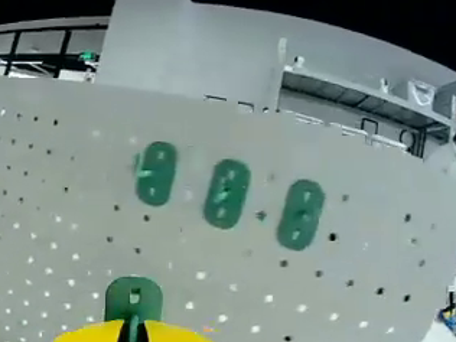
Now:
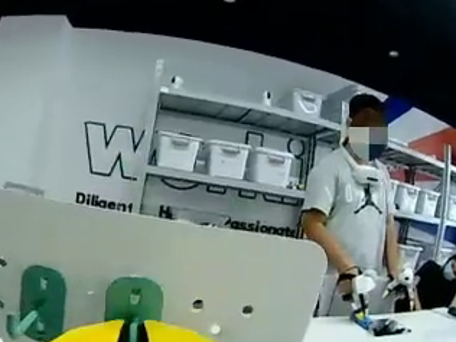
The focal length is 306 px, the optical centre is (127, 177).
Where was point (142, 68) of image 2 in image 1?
[262, 46]
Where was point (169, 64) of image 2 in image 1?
[291, 43]
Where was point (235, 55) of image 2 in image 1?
[352, 38]
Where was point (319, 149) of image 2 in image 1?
[428, 143]
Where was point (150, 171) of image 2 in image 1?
hidden
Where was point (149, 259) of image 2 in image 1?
[383, 177]
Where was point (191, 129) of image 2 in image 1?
[311, 110]
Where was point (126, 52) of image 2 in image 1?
[246, 29]
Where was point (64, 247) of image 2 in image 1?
[327, 164]
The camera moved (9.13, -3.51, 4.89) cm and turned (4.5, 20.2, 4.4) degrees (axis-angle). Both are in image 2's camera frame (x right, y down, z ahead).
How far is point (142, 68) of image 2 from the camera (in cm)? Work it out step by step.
Same point in image 1: (262, 46)
Lens distortion: too large to triangulate
Depth by eye ≈ 265.9 cm
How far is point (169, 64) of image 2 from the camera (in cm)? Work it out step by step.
Same point in image 1: (291, 43)
Lens distortion: too large to triangulate
Depth by eye ≈ 263.5 cm
